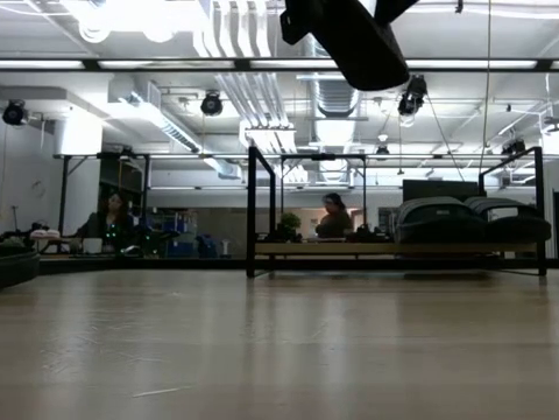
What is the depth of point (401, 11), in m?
0.618
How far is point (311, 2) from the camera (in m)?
0.428
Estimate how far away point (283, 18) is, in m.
0.452
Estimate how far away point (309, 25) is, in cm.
44.6
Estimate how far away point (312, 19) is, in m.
0.439
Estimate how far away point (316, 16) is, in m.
0.437
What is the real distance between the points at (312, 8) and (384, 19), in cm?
22.7
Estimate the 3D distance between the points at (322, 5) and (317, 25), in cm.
2.3
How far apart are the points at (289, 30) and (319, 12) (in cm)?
4.2
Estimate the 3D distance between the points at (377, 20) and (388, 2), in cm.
3.5
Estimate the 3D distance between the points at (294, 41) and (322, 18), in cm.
4.6
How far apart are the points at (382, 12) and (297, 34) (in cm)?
22.2
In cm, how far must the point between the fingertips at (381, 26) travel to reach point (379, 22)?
1.6
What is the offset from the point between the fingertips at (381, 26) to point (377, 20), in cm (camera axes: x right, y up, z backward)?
-0.8, 0.2, 1.6
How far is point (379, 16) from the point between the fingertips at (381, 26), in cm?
2.3
